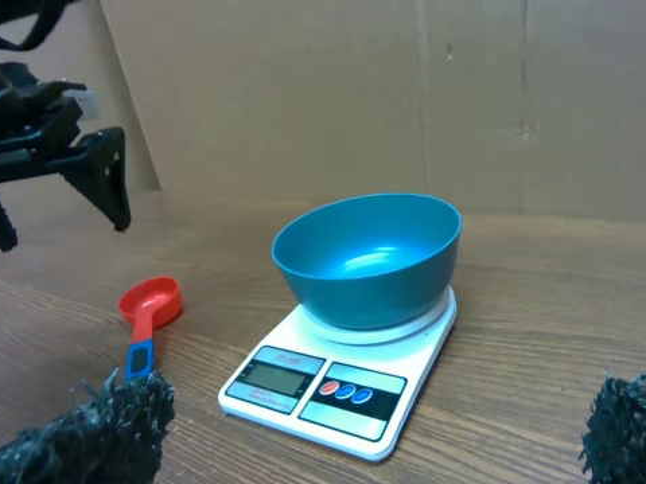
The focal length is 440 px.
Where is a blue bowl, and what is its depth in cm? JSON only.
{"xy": [366, 250], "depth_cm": 46.7}
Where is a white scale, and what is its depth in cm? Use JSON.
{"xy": [327, 382], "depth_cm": 34.1}
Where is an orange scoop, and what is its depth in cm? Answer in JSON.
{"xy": [151, 301], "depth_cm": 49.9}
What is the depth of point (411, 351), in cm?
35.5
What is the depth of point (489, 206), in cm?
65.1
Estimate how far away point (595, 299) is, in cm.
42.4
